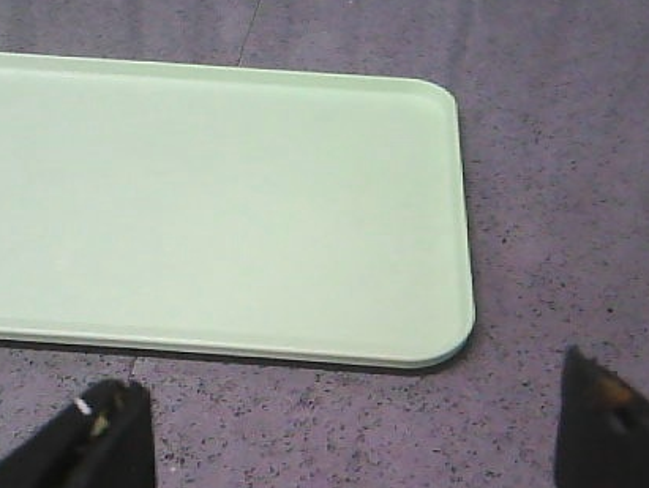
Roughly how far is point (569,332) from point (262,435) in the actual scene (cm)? 16.2 centimeters
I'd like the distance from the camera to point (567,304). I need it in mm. 406 millimeters
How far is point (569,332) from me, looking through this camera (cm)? 39.2 centimeters
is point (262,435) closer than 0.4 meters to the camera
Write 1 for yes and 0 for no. 1
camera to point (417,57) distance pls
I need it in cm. 61.0 centimeters
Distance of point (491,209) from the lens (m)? 0.466 meters
